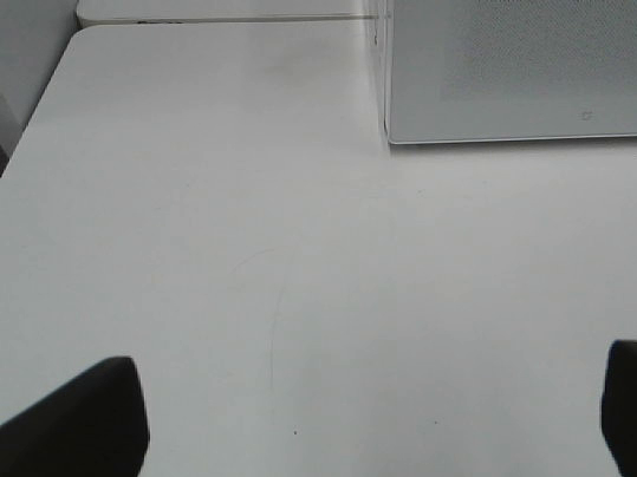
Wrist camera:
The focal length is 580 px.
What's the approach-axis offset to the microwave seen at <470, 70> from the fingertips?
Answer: 40.2 cm
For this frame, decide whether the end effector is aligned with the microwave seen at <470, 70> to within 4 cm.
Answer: no
